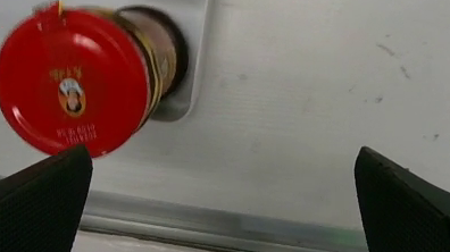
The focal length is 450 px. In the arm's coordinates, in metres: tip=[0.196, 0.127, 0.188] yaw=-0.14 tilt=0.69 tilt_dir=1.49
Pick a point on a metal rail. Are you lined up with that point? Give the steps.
Metal rail: pixel (251, 226)
Going straight down, the gripper lands at: (245, 82)
Error right in the picture ≈ 0.006 m
Error up in the picture ≈ -0.114 m
Picture right, in the arm's axes = (cos(yaw), sin(yaw)) = (cos(-0.14), sin(-0.14)) = (0.990, -0.140)
Picture up, in the arm's axes = (-sin(yaw), cos(yaw)) = (0.140, 0.990)
Move = error right × picture right + error up × picture up = 0.006 × (0.990, -0.140) + (-0.114) × (0.140, 0.990) = (-0.010, -0.114) m
Goal = tip + move = (0.196, 0.127) + (-0.010, -0.114) = (0.186, 0.013) m
Distance to move = √((-0.010)² + (-0.114)²) = 0.114 m
Lined up (within 0.02 m)? 0.114 ≥ 0.02, so no
